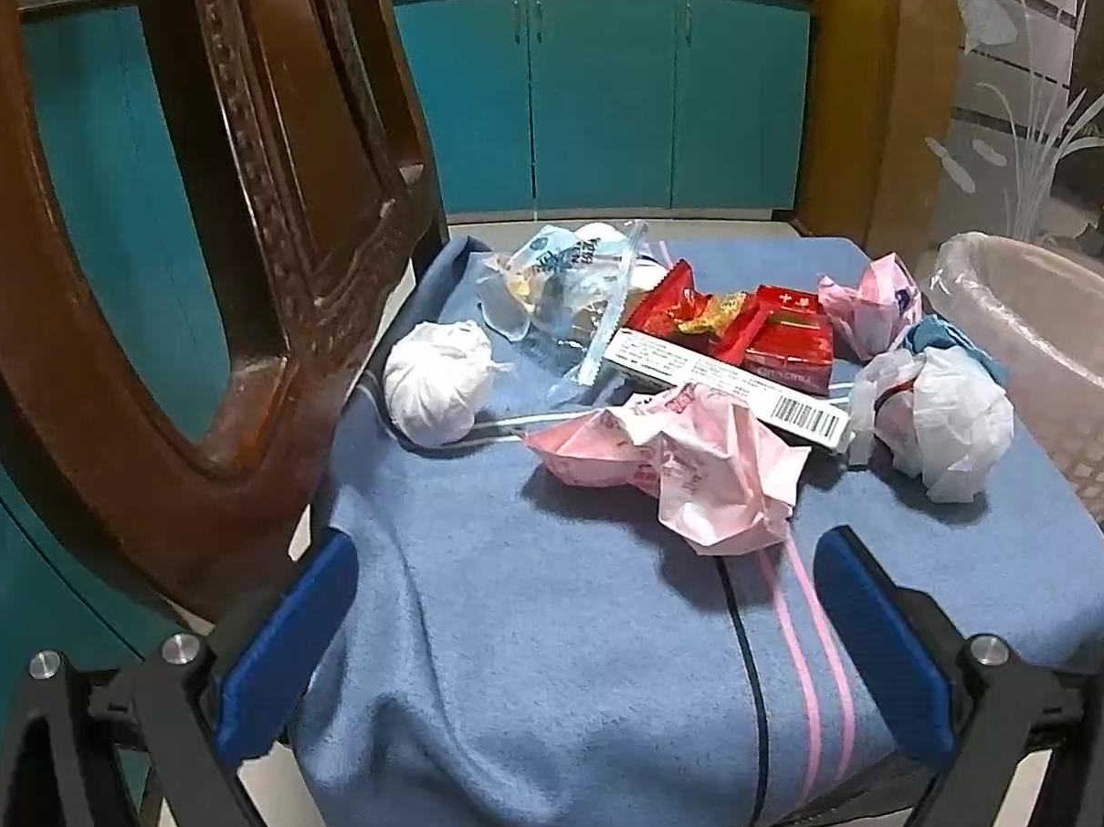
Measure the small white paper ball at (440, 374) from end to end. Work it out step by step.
Physical size ≈ 7.0 cm
Edges: (403, 433), (474, 321)
Size in pixels = √((474 − 403)² + (433 − 321)²) = 133 px
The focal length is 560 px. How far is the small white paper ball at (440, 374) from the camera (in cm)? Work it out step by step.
Distance from the camera = focal length × physical size / size in pixels = 560 × 7.0 / 133 = 29.5 cm
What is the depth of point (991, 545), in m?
0.21
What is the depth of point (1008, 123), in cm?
71.4
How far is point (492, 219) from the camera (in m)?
1.68
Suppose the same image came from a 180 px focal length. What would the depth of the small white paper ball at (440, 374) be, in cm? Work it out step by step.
Distance from the camera = focal length × physical size / size in pixels = 180 × 7.0 / 133 = 9.5 cm
